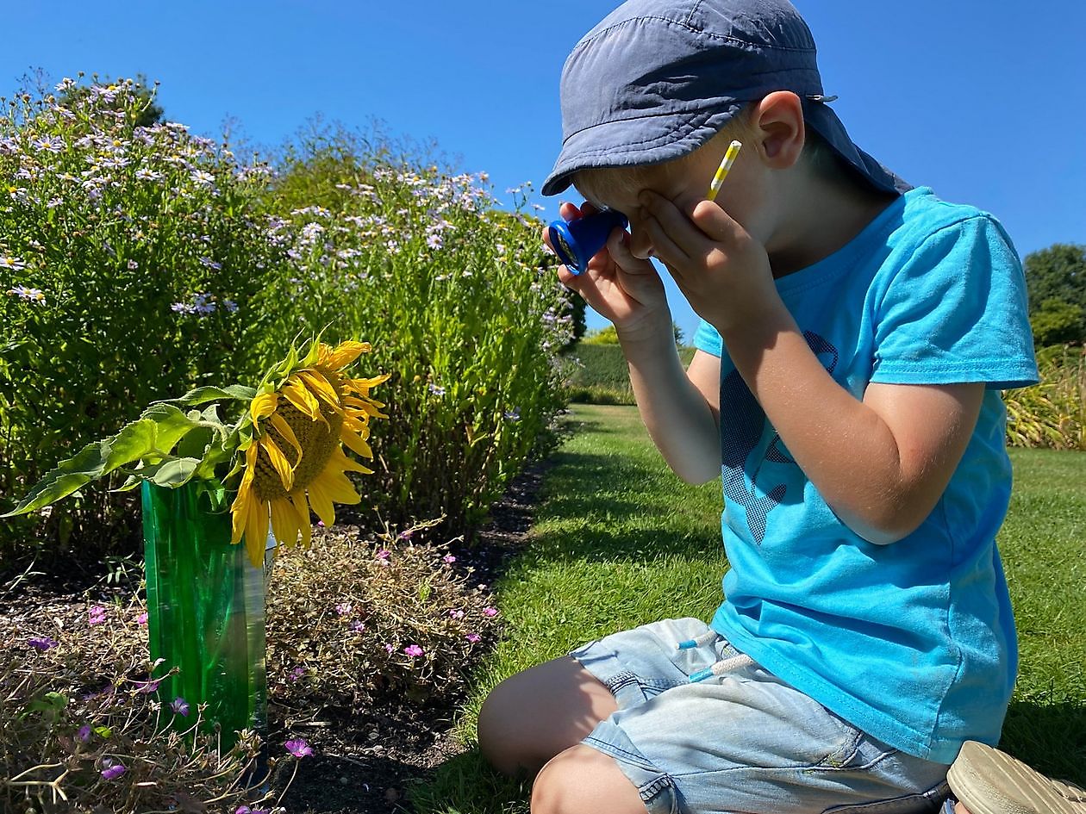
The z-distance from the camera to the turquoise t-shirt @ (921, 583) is 86.7 cm.
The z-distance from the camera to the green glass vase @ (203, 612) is 92.9 cm.
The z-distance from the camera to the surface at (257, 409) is 83.7 cm.
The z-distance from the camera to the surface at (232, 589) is 94.0 cm.
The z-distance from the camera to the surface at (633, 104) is 85.3 cm.
